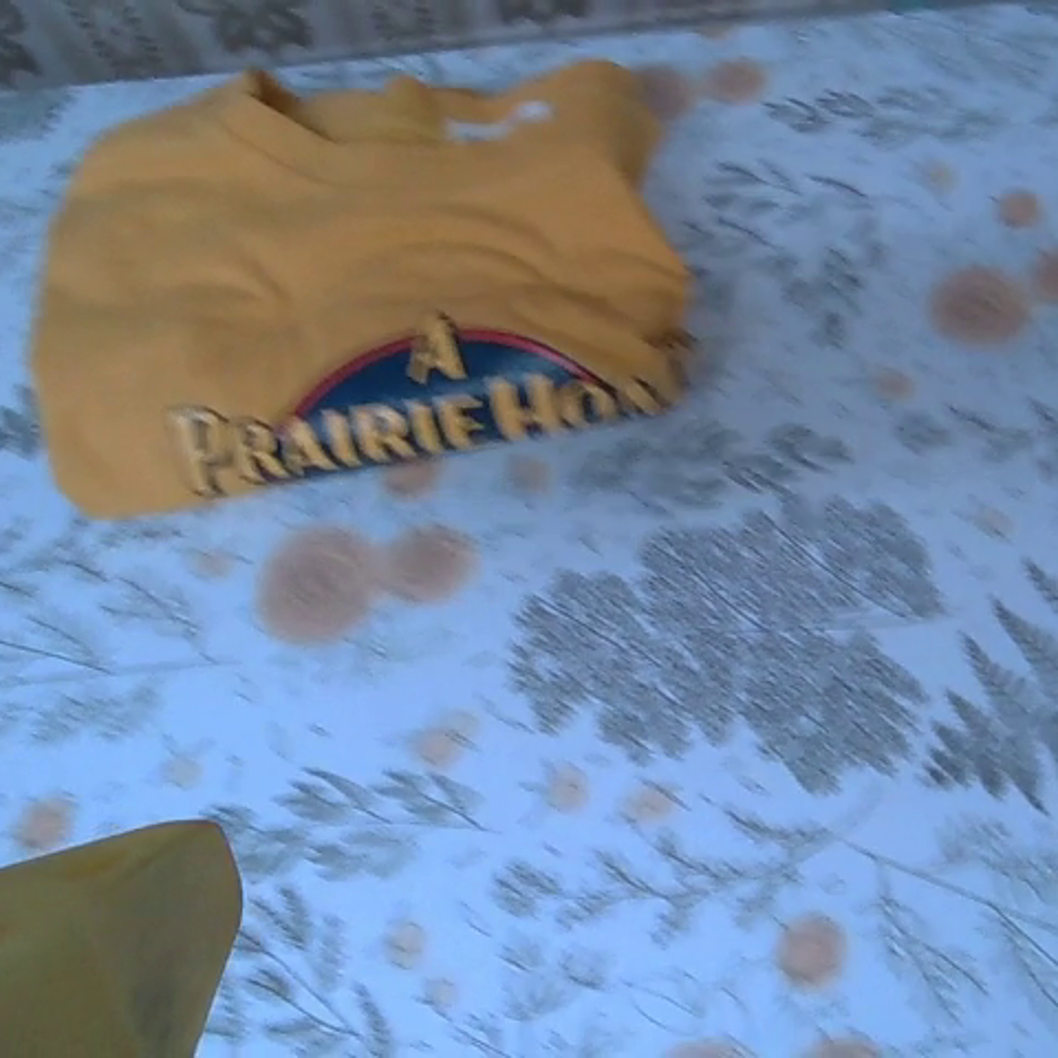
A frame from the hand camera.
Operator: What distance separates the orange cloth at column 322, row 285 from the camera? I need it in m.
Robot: Estimated at 0.311 m.
